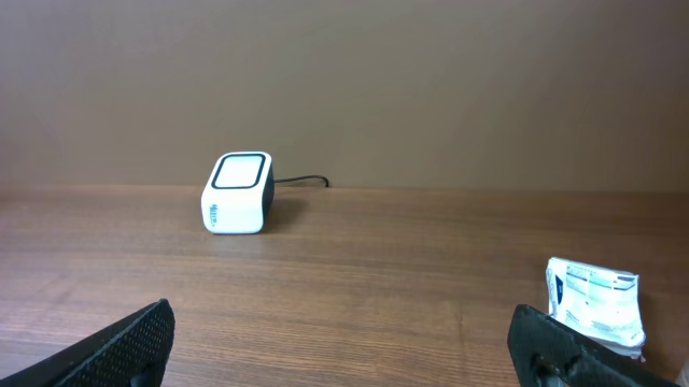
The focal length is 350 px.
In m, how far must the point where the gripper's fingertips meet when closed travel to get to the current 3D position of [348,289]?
0.309

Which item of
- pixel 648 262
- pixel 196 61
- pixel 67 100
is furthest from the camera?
pixel 67 100

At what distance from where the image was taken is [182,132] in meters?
0.645

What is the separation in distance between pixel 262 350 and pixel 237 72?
44.6cm

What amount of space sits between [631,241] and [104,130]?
0.881 metres

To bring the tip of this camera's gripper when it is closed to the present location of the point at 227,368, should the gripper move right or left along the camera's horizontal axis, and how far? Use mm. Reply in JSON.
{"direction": "left", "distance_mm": 100}

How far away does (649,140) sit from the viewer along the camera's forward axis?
0.541 meters

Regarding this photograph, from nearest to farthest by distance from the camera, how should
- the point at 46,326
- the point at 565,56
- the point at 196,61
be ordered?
the point at 46,326 < the point at 565,56 < the point at 196,61

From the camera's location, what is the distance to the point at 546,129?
55.5cm

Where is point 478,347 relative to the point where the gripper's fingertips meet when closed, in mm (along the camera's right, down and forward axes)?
(125, 106, 220)

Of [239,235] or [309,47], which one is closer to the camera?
[239,235]

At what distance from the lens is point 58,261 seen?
46.5cm

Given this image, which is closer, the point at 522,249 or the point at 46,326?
the point at 46,326

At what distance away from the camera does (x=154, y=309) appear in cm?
8.6

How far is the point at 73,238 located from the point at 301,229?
1.128 ft

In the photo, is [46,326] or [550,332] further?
[46,326]

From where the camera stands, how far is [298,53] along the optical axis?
0.556m

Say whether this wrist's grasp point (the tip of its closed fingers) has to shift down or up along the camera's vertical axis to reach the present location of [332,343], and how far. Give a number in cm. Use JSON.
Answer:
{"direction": "down", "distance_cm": 10.7}

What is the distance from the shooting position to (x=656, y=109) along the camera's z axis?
0.521 m

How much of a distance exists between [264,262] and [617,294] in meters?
0.385

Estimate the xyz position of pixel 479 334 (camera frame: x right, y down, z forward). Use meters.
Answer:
(0.130, 0.135, 0.327)

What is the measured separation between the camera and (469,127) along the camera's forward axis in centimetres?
57.0

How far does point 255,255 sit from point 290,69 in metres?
0.305

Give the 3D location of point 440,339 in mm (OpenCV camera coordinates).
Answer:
(93, 138, 325)

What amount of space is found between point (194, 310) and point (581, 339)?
37.9 cm

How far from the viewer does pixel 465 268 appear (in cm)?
41.9

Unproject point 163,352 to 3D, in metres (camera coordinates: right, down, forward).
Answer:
(-0.046, 0.042, 0.090)
